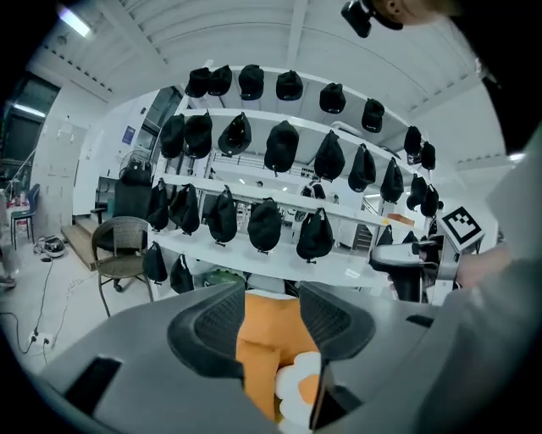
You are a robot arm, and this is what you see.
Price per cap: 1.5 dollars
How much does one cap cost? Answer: 1.5 dollars
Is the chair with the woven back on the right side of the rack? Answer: No, it's on the left.
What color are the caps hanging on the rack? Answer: The caps are black.
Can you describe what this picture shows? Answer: A wide-angle view past a gripper's jaws shows rows of caps on a white rack in a bright room, with a wicker-style chair to the left and a soft-looking orange and white item between the jaws.
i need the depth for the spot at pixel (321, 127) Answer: Close to 0.581 m.
